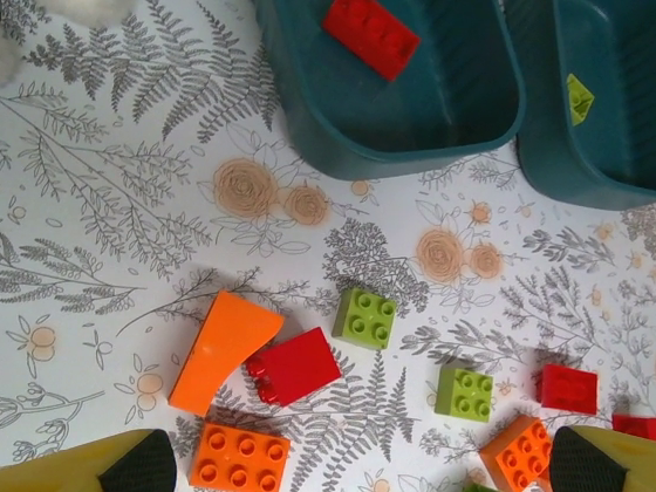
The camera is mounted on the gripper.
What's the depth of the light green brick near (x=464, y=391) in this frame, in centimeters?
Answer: 30.4 centimeters
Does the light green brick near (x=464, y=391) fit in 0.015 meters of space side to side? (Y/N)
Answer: N
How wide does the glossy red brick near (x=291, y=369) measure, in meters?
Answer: 0.032 meters
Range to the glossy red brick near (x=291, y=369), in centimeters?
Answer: 25.0 centimeters
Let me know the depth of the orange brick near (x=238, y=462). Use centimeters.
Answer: 24.2 centimeters
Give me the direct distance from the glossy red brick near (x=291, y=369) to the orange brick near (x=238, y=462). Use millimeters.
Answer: 56 millimeters
